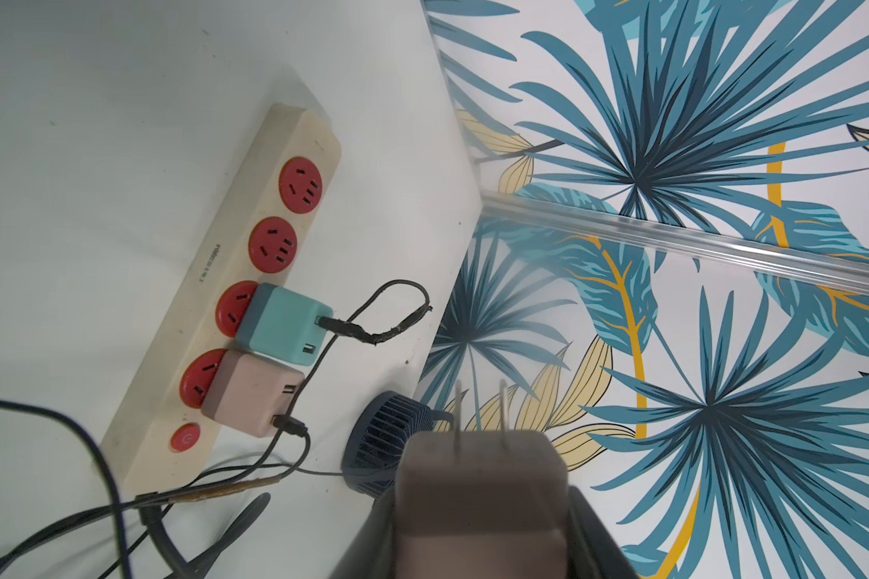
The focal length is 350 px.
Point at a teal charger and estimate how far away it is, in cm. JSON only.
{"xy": [278, 332], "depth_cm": 22.3}
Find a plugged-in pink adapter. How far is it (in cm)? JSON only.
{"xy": [254, 385], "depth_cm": 21.3}
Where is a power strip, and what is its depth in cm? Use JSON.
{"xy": [157, 443], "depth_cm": 20.3}
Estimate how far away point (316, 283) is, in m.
0.328
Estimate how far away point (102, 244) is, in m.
0.181
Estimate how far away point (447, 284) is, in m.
0.625
